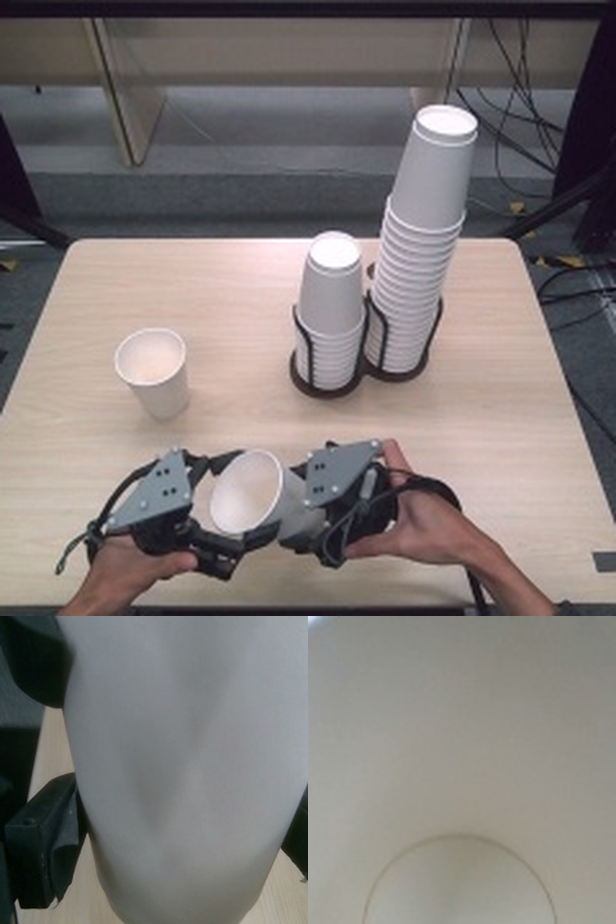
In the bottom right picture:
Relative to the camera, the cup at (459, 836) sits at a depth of 13 centimeters.
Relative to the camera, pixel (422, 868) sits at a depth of 13 centimeters.
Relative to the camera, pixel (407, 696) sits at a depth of 10 centimeters.
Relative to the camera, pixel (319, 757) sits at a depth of 9 centimeters.
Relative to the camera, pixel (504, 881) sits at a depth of 13 centimeters.
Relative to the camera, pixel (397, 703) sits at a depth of 10 centimeters.
